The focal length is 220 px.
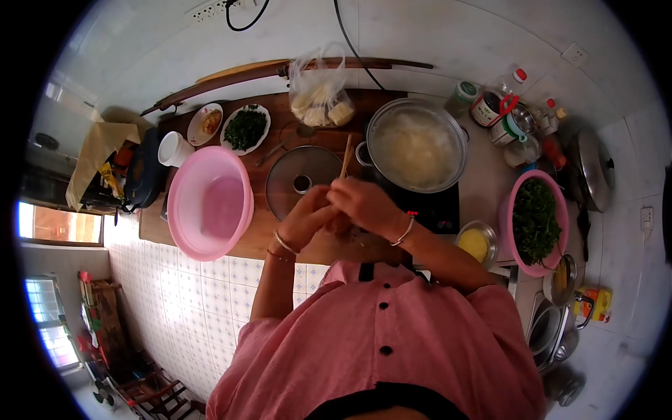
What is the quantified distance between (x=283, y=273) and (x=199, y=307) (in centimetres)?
173.9

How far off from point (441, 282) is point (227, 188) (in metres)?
0.678

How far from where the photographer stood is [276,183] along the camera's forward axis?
2.120 feet

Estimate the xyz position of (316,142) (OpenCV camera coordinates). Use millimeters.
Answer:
(-113, -232, 661)

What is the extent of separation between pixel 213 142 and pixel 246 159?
0.166m

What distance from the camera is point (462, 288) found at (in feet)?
1.005

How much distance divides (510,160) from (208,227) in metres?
1.105

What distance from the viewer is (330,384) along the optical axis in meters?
0.162

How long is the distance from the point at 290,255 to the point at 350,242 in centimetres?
28.4

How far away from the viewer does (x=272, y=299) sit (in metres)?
0.354

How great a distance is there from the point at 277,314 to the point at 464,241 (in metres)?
0.572

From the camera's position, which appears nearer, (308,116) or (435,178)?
(435,178)

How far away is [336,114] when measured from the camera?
617 millimetres

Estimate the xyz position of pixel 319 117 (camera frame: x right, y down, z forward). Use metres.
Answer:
(-0.097, -0.299, 0.608)

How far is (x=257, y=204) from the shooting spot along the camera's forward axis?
0.635 meters

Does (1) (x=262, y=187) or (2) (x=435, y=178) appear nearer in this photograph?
(2) (x=435, y=178)

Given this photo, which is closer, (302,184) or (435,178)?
(435,178)

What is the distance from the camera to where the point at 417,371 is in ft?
0.512

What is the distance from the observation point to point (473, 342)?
18.2 centimetres

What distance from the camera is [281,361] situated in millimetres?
196

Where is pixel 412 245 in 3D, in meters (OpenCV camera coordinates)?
(0.103, 0.051, 0.349)
